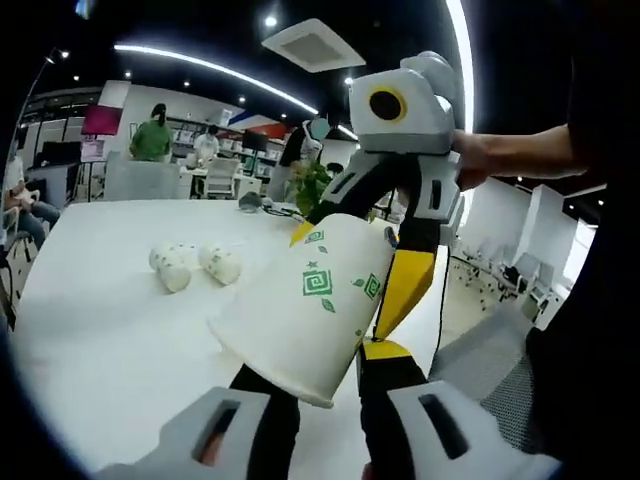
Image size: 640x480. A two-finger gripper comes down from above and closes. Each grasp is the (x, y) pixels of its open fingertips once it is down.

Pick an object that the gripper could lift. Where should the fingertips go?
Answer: [[149, 269], [185, 259]]

